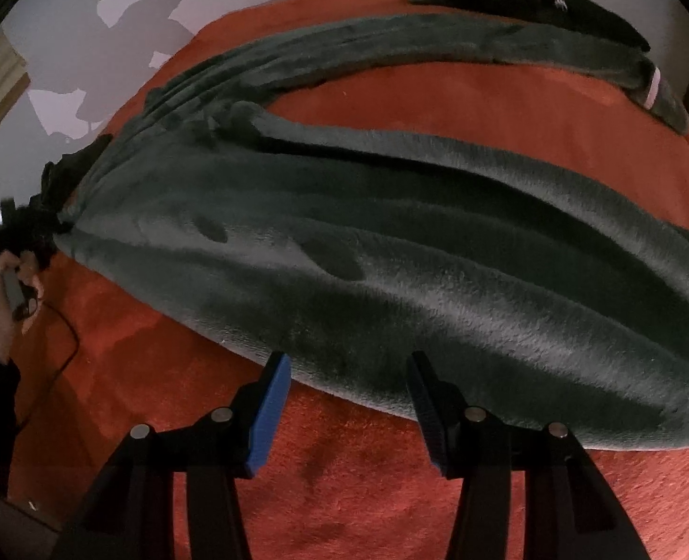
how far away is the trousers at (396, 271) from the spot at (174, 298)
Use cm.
about 14.9 centimetres
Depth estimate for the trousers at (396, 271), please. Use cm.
about 13.0 centimetres
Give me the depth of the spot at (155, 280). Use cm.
about 19.0 centimetres
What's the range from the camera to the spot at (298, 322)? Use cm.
about 14.8 centimetres
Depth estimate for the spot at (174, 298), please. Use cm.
about 17.7 centimetres
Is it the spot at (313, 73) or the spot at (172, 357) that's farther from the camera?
the spot at (313, 73)
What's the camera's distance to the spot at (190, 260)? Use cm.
about 18.7 centimetres
